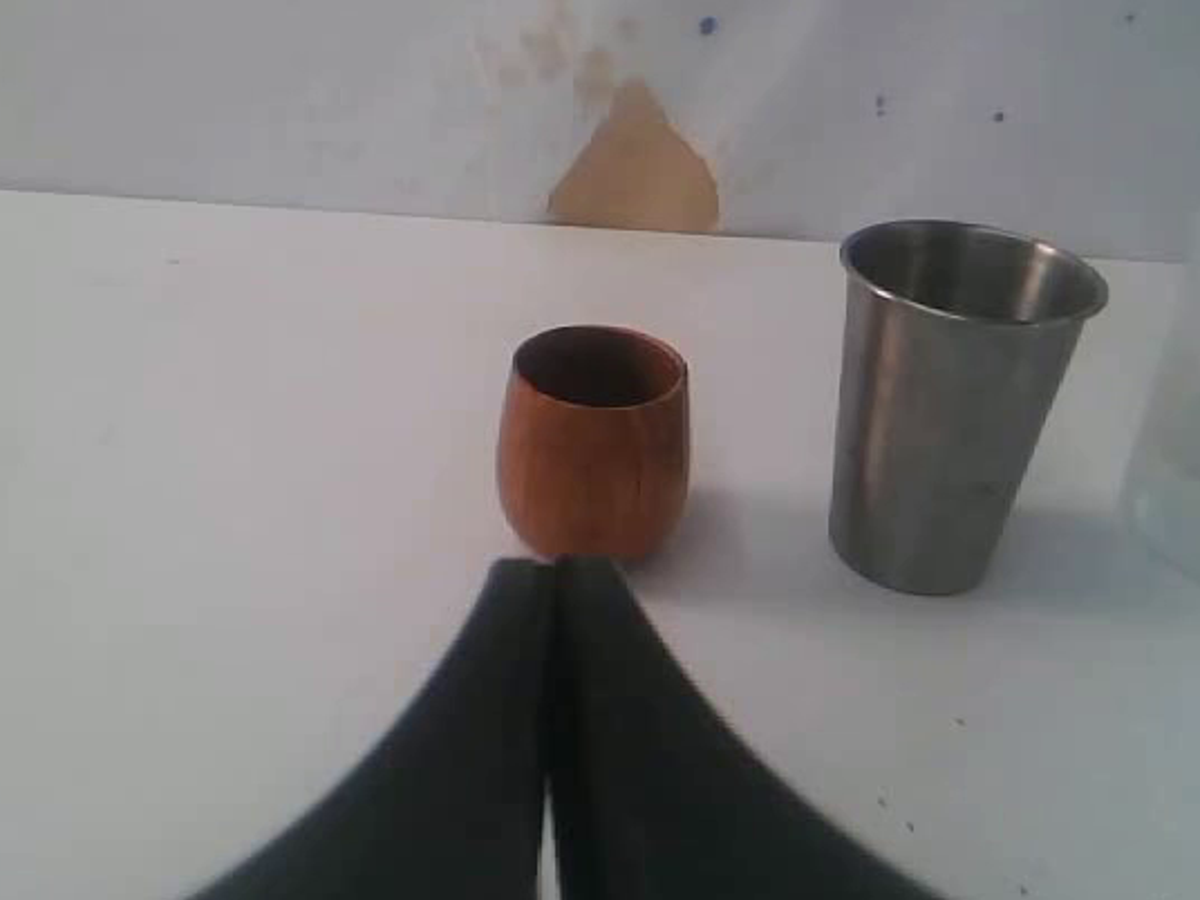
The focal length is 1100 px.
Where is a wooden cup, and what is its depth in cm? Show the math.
Pixel: (594, 448)
Edge pixels: (501, 436), (688, 450)
Size in pixels = sqrt((688 - 501)^2 + (450 - 436)^2) = 188 px
True size ≈ 6.8 cm
Distance from the camera = focal length * true size / size in pixels = 1100 * 6.8 / 188 = 39.8 cm
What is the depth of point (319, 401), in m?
0.514
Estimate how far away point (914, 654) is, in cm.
37.6
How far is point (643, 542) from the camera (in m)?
0.399
